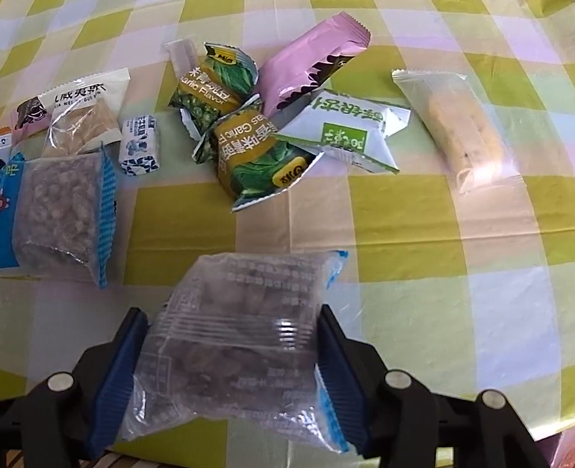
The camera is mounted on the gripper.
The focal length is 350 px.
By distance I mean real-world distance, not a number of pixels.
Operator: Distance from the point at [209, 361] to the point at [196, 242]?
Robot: 8.1 centimeters
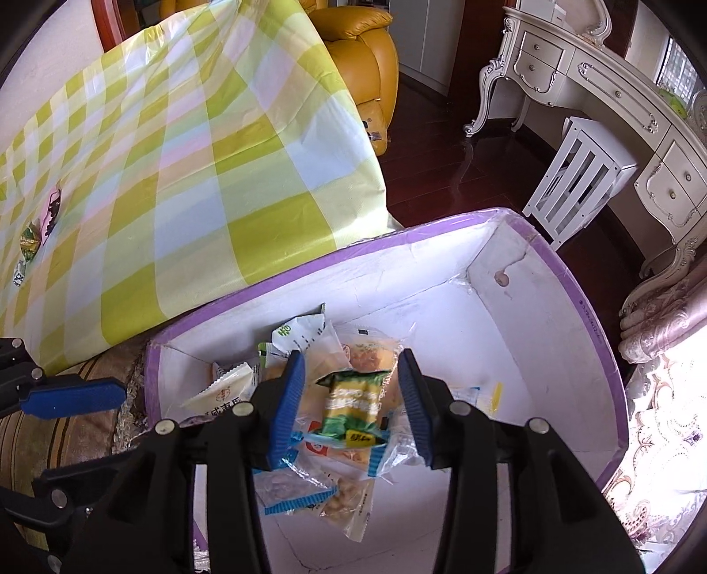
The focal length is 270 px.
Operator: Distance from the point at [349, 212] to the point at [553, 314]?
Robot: 19.2 centimeters
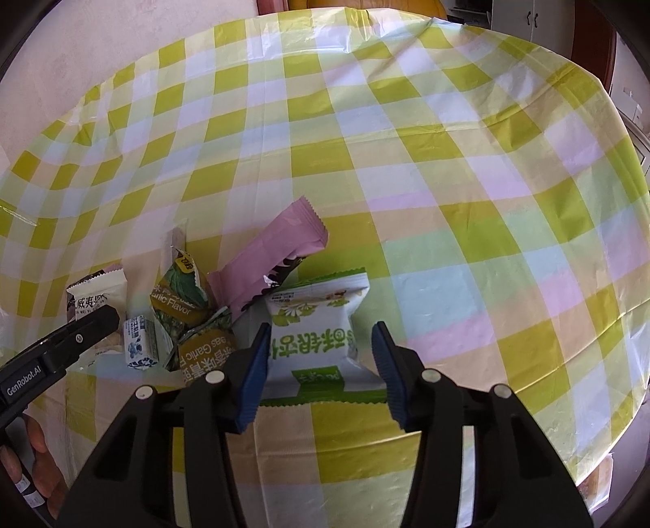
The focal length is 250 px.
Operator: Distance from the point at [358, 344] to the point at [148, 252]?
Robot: 18.7 centimeters
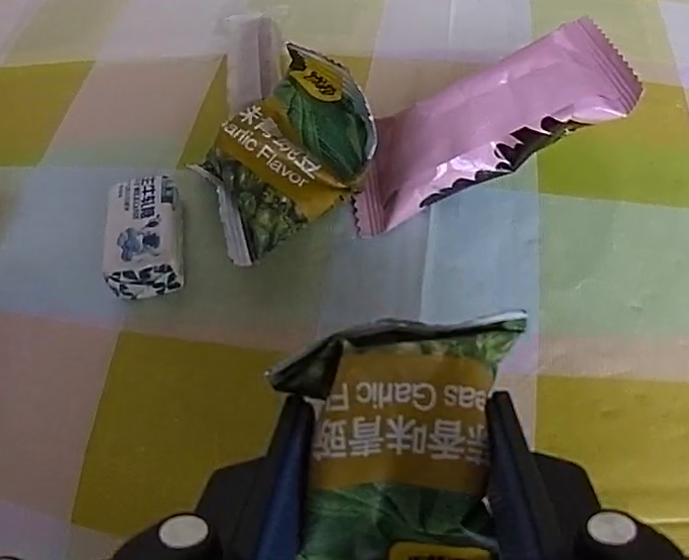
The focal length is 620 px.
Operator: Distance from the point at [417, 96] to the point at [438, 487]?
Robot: 13.8 centimeters
